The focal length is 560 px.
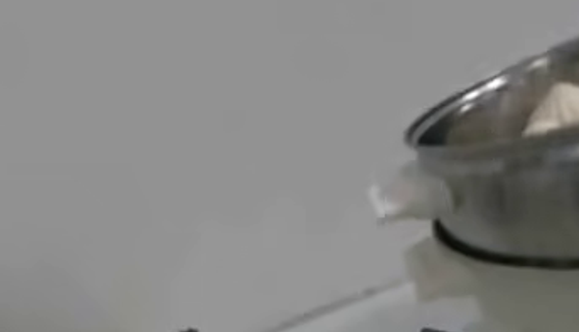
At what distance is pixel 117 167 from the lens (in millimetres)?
665

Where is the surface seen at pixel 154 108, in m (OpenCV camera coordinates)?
(-0.158, -0.066, 0.657)

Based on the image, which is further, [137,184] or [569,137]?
[137,184]

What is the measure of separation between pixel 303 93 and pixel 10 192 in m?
0.371

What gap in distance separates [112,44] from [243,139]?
18.4 centimetres

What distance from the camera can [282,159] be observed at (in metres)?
0.674

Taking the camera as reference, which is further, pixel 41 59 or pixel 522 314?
pixel 41 59

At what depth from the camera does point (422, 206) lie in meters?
0.348

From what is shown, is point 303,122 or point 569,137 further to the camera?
point 303,122

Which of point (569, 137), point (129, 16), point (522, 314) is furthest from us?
point (129, 16)

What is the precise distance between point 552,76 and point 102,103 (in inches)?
18.64

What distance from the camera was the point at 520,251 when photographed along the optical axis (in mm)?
304

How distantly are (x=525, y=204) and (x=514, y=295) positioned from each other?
0.208 feet

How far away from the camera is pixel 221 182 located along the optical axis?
0.675 meters

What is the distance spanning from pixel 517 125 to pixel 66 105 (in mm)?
486

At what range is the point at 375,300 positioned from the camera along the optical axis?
2.194 ft

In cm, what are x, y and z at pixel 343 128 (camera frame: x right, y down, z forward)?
(6.4, -4.3, 67.1)

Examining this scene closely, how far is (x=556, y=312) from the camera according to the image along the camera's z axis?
0.302m

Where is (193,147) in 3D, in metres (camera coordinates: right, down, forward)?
(-0.115, -0.021, 0.666)

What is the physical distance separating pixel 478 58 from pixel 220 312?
1.445ft

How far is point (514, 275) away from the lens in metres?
0.309

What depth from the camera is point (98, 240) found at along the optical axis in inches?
26.69

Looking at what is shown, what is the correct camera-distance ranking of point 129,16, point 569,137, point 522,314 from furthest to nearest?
point 129,16 → point 522,314 → point 569,137
